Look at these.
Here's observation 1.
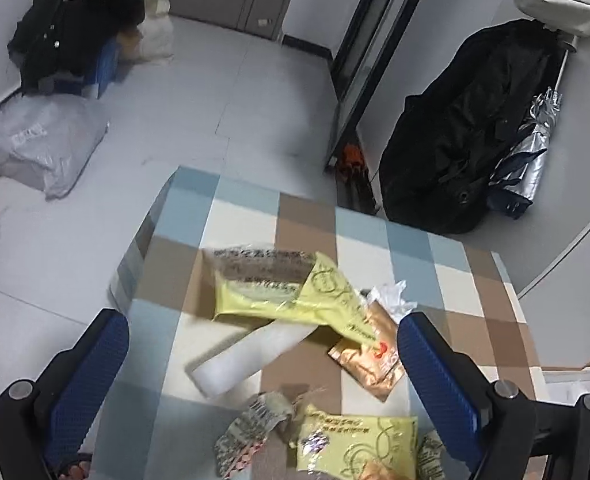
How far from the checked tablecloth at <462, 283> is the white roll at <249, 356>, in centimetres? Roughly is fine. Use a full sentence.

The real-world distance between the white roll at <249, 356> and the checked tablecloth at <462, 283> is approximately 29 cm.

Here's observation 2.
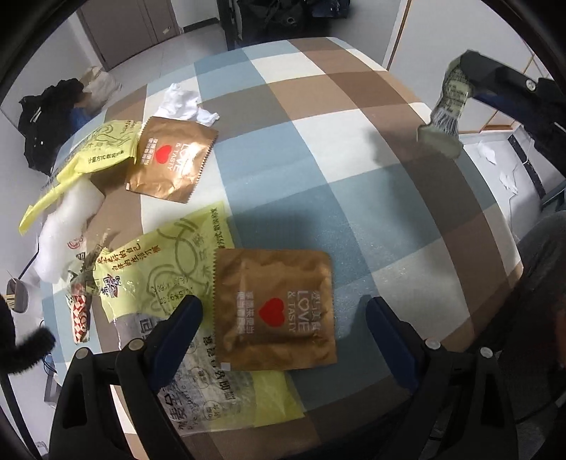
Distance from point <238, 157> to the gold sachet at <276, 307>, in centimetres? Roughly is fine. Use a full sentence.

The 3D distance between the gold sachet at <276, 307> and point <238, 157> comes to 10 cm.

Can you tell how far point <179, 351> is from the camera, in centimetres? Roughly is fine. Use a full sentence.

In camera coordinates, point <179, 351> has a depth of 8 cm.

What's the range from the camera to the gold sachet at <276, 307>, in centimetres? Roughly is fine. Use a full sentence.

The range from the camera to the gold sachet at <276, 307> is 10 cm.

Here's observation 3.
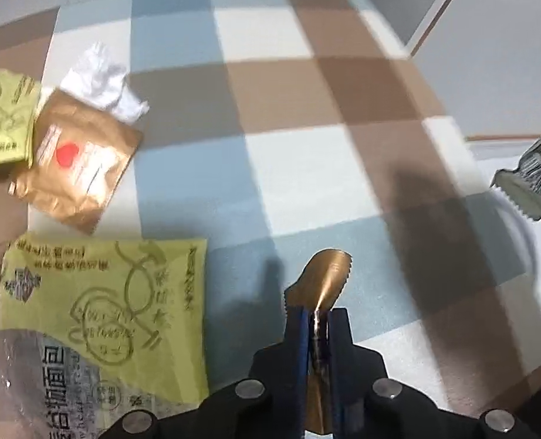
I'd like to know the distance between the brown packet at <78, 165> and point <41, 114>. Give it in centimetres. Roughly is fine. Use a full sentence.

As the crow flies, the brown packet at <78, 165> to point <41, 114> is 4 cm.

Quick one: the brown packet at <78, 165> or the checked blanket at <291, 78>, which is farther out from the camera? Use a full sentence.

Of the checked blanket at <291, 78> and the brown packet at <78, 165>, the camera is farther from the checked blanket.

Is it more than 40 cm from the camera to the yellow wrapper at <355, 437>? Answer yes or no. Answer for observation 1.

no

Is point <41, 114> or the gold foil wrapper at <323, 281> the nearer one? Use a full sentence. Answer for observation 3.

Looking at point <41, 114> and the gold foil wrapper at <323, 281>, the camera sits closer to the gold foil wrapper at <323, 281>.

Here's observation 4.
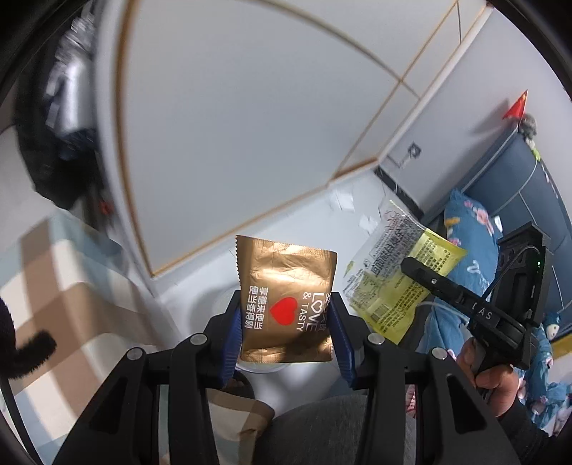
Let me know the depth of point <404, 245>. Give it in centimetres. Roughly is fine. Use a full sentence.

The z-distance from the camera to point <404, 245> is 19 cm.

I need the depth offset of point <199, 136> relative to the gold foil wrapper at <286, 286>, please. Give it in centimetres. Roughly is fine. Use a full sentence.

The depth of point <199, 136> exceeds that of the gold foil wrapper at <286, 286> by 16 cm.

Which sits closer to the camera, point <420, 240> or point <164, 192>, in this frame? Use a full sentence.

From the camera's viewpoint, the closer of point <420, 240> and point <164, 192> is point <420, 240>.

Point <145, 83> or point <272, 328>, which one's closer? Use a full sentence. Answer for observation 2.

Checking point <272, 328> against point <145, 83>, the one with less depth is point <272, 328>.

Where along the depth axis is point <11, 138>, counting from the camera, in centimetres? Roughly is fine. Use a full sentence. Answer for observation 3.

The camera sees point <11, 138> at a depth of 14 cm.

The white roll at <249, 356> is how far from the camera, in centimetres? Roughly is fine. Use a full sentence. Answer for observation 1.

Relative to the camera, the white roll at <249, 356> sits at a depth of 20 cm.

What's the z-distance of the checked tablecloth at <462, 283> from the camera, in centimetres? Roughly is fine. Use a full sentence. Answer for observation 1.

The checked tablecloth at <462, 283> appears at a camera distance of 38 cm.

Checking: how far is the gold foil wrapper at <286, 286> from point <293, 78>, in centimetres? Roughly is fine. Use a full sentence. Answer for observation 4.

Taking depth into account, the gold foil wrapper at <286, 286> and point <293, 78> are 33 cm apart.

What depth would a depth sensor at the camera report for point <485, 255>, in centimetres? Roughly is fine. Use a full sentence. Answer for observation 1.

The z-distance from the camera to point <485, 255> is 44 cm.

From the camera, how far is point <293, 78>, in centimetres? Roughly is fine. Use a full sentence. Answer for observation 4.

The depth of point <293, 78> is 28 cm.

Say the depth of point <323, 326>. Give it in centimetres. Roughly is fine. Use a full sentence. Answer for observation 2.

Point <323, 326> sits 10 cm from the camera.

